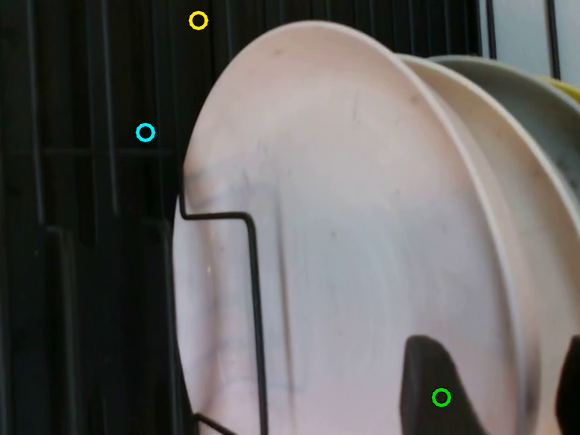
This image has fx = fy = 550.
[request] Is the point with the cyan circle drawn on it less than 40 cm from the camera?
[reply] Yes
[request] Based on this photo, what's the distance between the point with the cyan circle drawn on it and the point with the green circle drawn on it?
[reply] 20.9 cm
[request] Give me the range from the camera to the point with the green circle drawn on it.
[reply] 8.7 cm
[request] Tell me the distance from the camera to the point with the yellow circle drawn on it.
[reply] 27.7 cm
